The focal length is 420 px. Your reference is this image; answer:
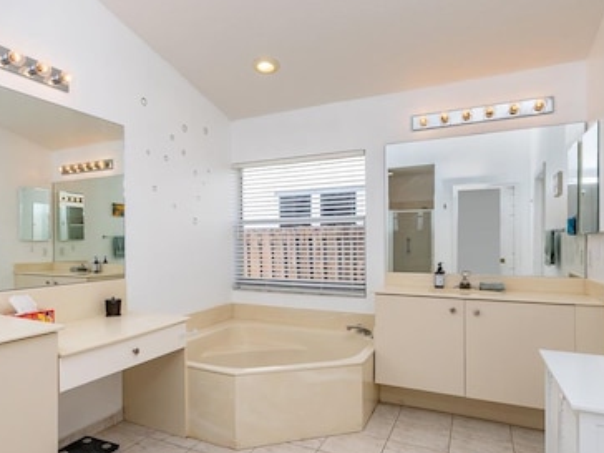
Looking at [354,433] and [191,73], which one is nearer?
[354,433]

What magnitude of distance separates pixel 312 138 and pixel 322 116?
19cm

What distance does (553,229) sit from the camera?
10.2ft

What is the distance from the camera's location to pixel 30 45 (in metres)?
2.06

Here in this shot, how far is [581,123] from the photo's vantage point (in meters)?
3.06

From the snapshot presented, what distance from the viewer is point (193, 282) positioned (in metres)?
3.32

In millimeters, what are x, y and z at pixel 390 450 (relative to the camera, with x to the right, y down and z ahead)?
(490, 1304, 2464)

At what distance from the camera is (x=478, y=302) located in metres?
2.86

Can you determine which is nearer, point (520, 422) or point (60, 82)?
point (60, 82)

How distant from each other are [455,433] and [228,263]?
7.26 feet

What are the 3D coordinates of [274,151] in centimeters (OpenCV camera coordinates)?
(-28, -67, 381)

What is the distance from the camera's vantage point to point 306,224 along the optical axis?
379 cm

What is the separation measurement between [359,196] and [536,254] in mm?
1309

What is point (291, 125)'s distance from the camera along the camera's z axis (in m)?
3.77

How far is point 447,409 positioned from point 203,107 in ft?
9.81

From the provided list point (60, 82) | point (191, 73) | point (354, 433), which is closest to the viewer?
point (60, 82)

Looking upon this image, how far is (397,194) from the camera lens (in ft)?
11.3

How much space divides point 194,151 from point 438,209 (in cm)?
196

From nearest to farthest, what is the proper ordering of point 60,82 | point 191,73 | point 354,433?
1. point 60,82
2. point 354,433
3. point 191,73

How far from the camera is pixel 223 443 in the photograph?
2.39 m

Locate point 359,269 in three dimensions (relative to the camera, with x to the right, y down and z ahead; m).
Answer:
(0.44, 0.37, 3.60)

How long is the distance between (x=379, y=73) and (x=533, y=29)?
0.91m

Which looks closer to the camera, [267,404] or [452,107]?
[267,404]
